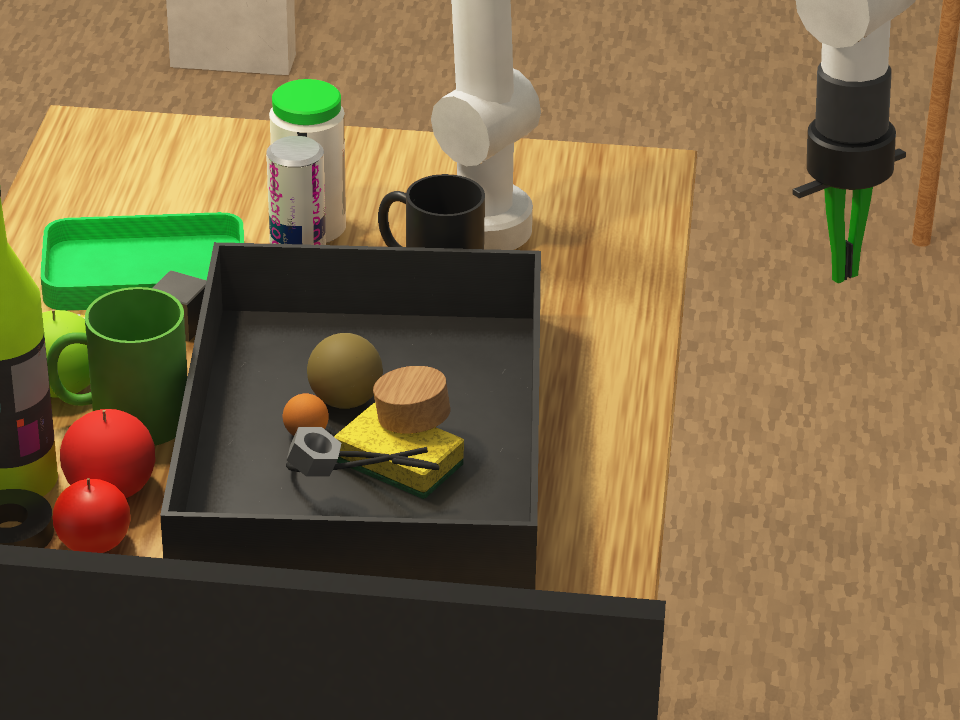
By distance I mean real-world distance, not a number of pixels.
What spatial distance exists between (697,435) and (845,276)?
53.23 inches

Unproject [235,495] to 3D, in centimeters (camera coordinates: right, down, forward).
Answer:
(-20.7, 11.5, 226.0)

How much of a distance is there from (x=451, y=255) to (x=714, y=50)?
2.196m

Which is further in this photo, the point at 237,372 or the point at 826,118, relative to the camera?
the point at 237,372

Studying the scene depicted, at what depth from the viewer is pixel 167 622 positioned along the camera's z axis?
180.1 centimetres

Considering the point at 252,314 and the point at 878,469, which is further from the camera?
the point at 878,469

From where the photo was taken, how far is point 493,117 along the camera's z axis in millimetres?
2489

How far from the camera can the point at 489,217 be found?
256.4 cm

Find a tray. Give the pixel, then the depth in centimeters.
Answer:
[127, 252], 256.3 centimeters

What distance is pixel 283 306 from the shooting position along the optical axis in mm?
2480

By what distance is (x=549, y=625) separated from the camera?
1765 mm

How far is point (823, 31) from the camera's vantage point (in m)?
2.173

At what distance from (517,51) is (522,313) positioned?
2117mm

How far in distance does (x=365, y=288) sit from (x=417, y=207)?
9.0cm

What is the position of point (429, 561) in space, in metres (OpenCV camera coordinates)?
(-0.041, 0.162, 2.142)

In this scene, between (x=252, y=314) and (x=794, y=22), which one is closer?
(x=252, y=314)

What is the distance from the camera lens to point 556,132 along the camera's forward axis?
14.179ft

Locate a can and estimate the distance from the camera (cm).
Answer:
[296, 191], 246.8 cm

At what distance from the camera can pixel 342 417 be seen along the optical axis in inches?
92.60
